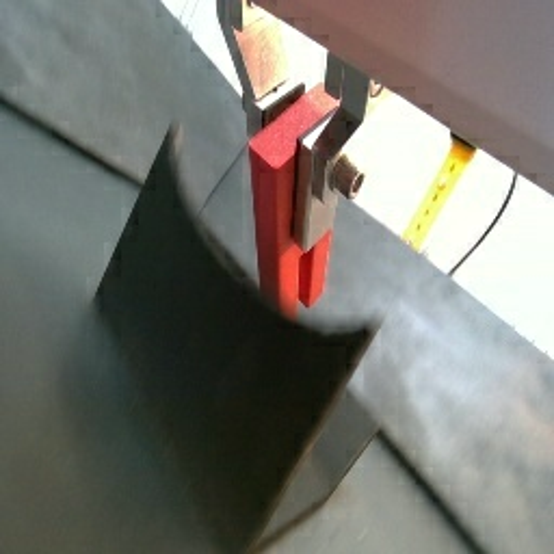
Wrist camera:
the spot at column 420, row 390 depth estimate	323 mm
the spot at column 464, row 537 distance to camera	259 mm
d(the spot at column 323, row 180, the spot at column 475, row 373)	309 mm
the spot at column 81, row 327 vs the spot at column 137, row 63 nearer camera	The spot at column 81, row 327
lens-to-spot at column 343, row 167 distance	107 mm
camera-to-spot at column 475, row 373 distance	336 mm
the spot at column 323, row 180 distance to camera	110 mm
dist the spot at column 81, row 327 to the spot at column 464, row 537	291 mm
